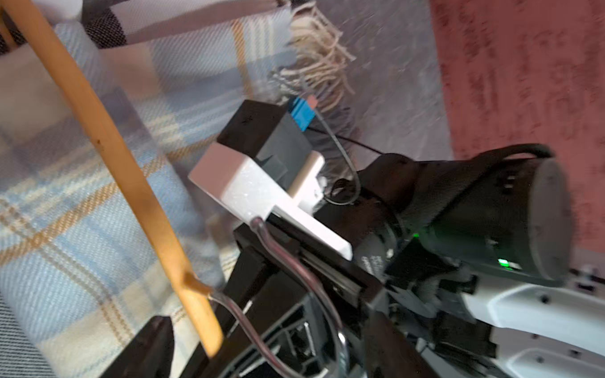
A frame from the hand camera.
Q1. Is the separation between the surface at (467, 163) and the camera under 20 inches?
A1. yes

Q2. Less than 5.9 inches between the lens and the surface at (589, 339)?
A2. no

Q3. Give the pixel coordinates of a hook.
A3. (331, 313)

